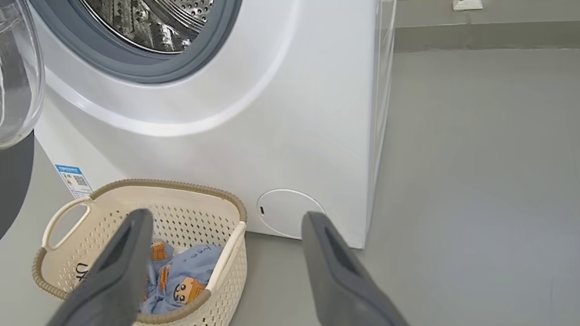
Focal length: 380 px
Operator: Tell me how far into the scene pixel (468, 300) sits, measured from the camera.
Robot: That's 53.6 centimetres.
Operator: I need the actual distance from pixel (468, 300) to pixel (36, 303), not the on-screen one.
Robot: It's about 64.8 centimetres.
Operator: Which object has the greater depth, pixel (284, 70) or pixel (36, 303)?
Robot: Pixel (36, 303), by depth.
Operator: Along the viewing direction, how far away is pixel (552, 231)?
Robot: The camera is 61.0 centimetres from pixel (552, 231).
Operator: Depth-wise, pixel (239, 111) or pixel (185, 152): which comes first?
Robot: Pixel (239, 111), I think.
